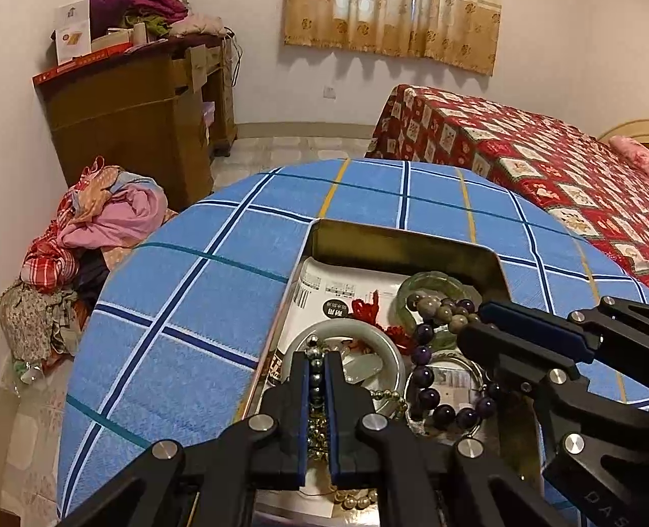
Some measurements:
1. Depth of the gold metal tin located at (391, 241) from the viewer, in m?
About 0.235 m.
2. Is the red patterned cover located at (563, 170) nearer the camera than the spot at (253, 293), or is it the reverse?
The spot at (253, 293) is closest.
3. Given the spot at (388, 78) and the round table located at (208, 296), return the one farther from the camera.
The spot at (388, 78) is deeper.
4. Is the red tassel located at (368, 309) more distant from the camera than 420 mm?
No
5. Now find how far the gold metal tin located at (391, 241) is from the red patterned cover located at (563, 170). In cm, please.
Straight line: 63.4 cm.
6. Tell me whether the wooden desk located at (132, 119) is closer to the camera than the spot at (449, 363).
No
